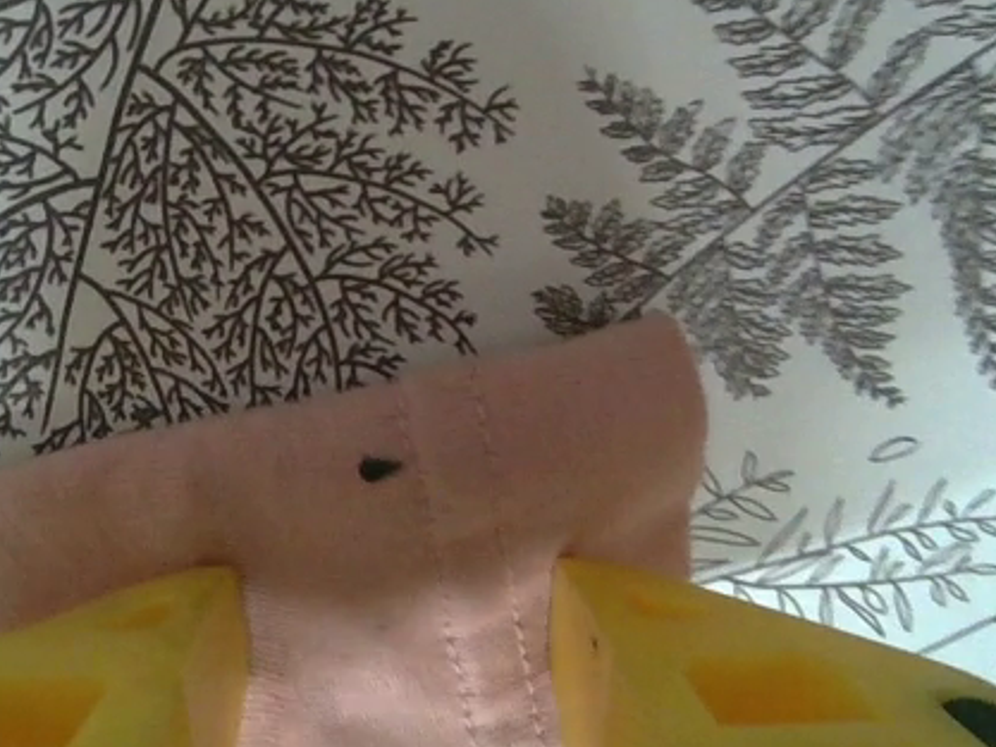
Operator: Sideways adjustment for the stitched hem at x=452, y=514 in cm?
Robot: For the stitched hem at x=452, y=514: 0.5 cm right.
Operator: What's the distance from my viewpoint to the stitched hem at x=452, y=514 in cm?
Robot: Estimated at 8.8 cm.
